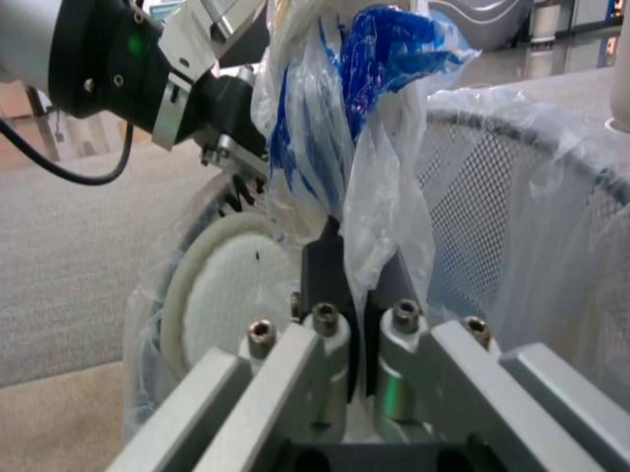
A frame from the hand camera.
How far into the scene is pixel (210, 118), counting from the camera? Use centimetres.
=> It's 21.7 centimetres away.
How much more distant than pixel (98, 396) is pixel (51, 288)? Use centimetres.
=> 34.7 centimetres more distance.
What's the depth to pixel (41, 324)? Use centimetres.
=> I'd estimate 84.8 centimetres.
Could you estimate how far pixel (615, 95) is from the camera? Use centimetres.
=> Approximately 113.1 centimetres.
